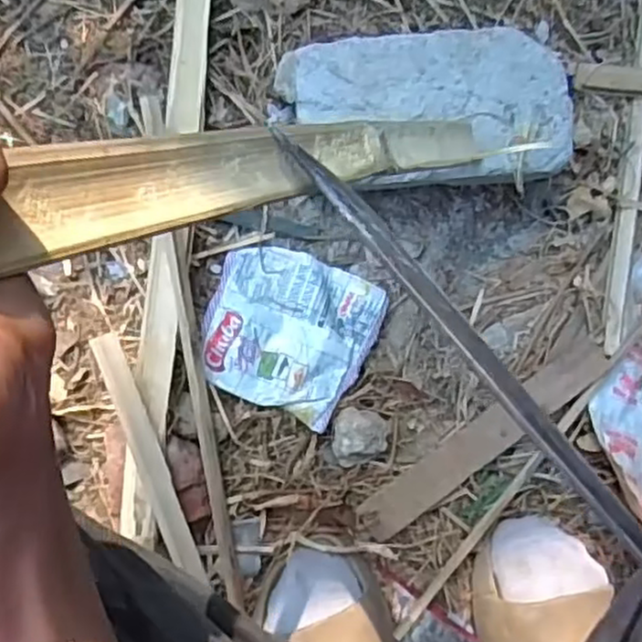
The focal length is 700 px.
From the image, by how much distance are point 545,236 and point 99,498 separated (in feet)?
1.37

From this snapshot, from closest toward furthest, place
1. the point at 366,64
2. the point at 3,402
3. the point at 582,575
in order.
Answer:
the point at 3,402, the point at 366,64, the point at 582,575

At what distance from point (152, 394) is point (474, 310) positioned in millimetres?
265

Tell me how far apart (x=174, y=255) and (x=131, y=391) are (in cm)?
10.2

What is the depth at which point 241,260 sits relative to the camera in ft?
1.79

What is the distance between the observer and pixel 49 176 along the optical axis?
18.3cm

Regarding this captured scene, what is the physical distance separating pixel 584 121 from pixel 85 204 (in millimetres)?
479

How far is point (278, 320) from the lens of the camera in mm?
549

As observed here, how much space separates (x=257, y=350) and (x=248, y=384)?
0.088 ft

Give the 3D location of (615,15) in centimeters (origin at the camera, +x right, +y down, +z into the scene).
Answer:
(24.1, -24.8, 58.0)

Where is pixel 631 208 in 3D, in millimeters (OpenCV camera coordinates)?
(248, -89, 562)

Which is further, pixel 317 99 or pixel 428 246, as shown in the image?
pixel 428 246

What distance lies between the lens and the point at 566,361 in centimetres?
55.0

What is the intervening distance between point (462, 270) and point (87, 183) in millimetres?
422

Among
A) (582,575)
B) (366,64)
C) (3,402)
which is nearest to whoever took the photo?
(3,402)

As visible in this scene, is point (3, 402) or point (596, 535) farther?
point (596, 535)

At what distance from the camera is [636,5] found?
0.58m

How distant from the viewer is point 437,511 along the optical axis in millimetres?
570

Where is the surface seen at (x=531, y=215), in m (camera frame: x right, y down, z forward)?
(0.172, -0.086, 0.576)

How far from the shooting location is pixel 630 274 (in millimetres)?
577

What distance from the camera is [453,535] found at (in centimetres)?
56.3

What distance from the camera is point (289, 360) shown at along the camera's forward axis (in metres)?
0.55

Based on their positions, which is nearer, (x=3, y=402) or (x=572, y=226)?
(x=3, y=402)
